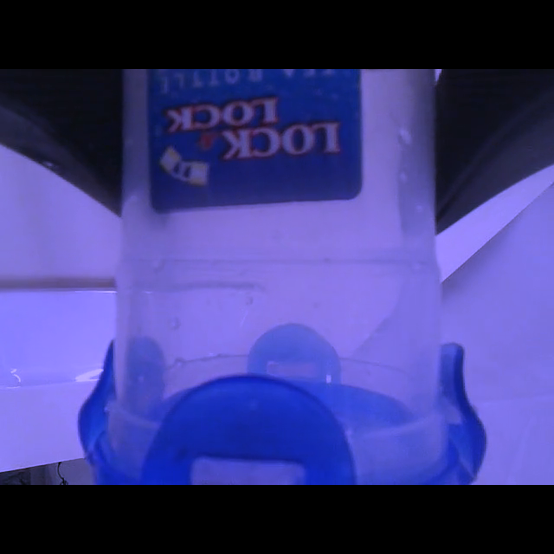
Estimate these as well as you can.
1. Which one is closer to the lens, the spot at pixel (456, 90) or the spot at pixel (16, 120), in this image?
spot at pixel (16, 120)
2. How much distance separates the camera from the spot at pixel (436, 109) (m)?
0.097
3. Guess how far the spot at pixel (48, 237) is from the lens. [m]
0.296
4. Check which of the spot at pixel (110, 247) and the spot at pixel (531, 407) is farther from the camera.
spot at pixel (531, 407)
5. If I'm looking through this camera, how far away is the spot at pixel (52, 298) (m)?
0.351
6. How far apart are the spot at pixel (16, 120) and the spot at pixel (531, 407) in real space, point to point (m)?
0.524
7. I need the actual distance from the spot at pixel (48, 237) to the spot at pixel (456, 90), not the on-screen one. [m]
0.285
